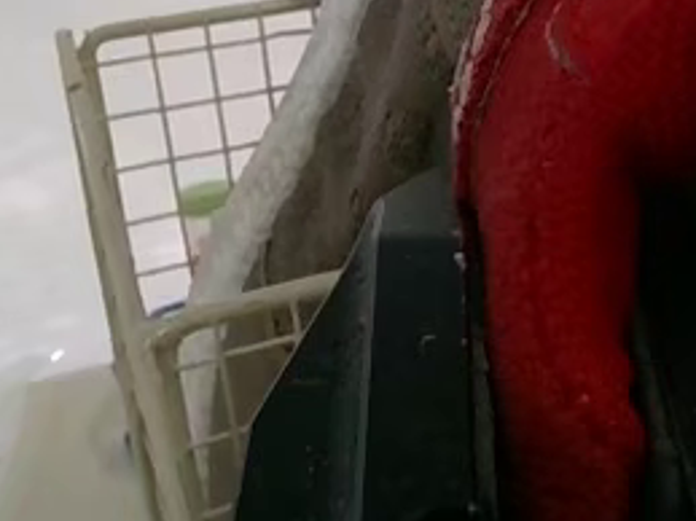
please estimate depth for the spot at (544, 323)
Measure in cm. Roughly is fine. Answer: ~6cm
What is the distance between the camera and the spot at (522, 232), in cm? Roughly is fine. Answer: ~6cm
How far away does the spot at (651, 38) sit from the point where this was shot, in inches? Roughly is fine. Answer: ~2in
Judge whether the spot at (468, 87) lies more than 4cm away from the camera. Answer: yes
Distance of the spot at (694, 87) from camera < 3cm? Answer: no
